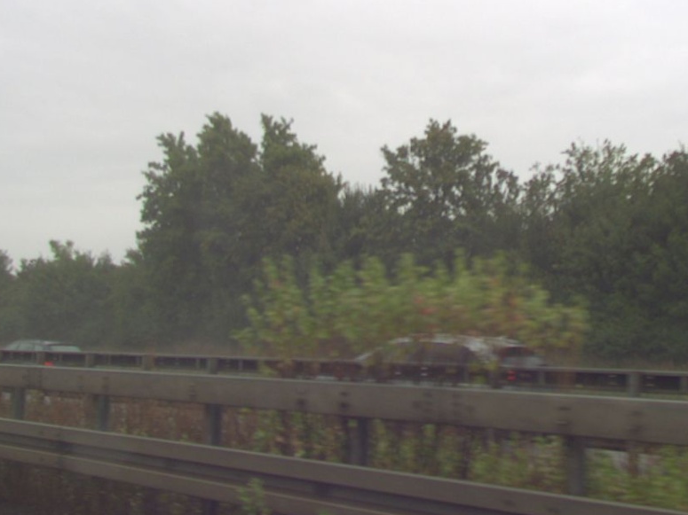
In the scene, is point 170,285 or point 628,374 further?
point 170,285

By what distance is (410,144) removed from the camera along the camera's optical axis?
1445 inches

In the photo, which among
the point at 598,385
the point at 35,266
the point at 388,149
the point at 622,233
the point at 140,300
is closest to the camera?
the point at 598,385

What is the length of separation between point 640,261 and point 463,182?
955 cm

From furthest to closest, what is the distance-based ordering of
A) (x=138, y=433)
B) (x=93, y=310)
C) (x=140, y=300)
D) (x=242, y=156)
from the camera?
1. (x=93, y=310)
2. (x=140, y=300)
3. (x=242, y=156)
4. (x=138, y=433)

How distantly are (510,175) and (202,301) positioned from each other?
17.2 metres

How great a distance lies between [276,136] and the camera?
4764cm

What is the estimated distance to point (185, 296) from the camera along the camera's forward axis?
44.8 metres

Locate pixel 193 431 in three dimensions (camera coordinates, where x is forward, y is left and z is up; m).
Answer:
(9.64, 1.65, -1.85)

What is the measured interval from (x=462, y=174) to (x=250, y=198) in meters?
11.2

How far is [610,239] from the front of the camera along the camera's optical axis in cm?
3073

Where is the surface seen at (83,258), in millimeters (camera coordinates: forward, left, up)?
(54077, 15849, -105)

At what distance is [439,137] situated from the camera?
3563cm

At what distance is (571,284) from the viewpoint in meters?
31.2

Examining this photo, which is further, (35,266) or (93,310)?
(35,266)

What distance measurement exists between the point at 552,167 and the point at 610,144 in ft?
12.2

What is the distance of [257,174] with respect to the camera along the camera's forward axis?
4346cm

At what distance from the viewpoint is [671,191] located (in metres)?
28.7

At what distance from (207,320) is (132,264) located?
11023mm

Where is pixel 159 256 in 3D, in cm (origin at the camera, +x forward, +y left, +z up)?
(4522, 942, 4)

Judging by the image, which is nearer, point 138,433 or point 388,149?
point 138,433

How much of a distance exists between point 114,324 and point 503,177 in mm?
24441

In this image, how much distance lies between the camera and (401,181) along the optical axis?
34829 millimetres
